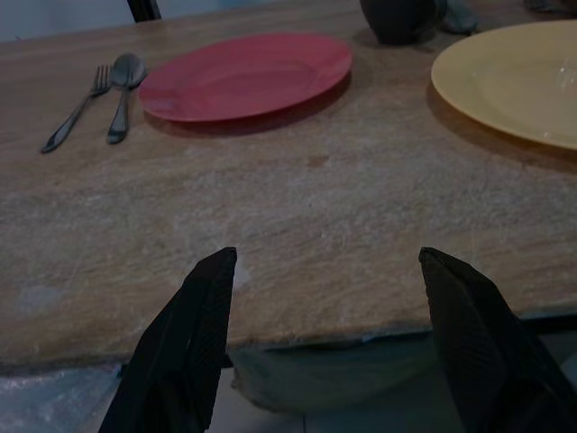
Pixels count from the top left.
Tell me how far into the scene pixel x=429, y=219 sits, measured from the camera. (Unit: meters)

It's about 0.195 m away.

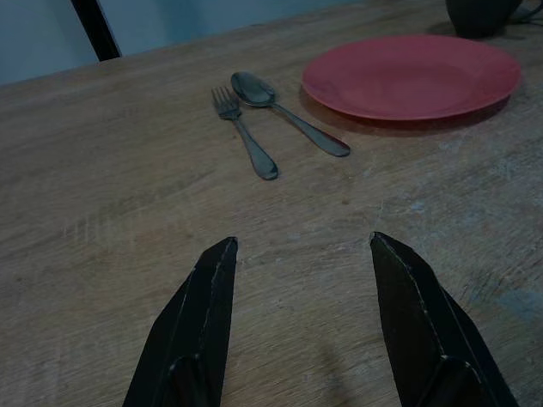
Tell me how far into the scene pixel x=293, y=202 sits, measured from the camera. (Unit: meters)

It's about 0.252 m away.

